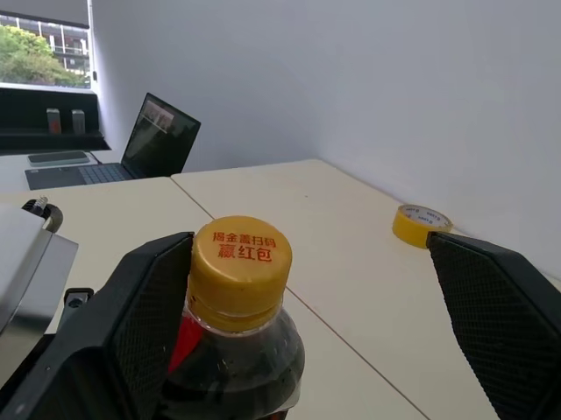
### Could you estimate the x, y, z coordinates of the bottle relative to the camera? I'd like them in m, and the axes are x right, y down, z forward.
(-0.011, 0.044, 0.097)

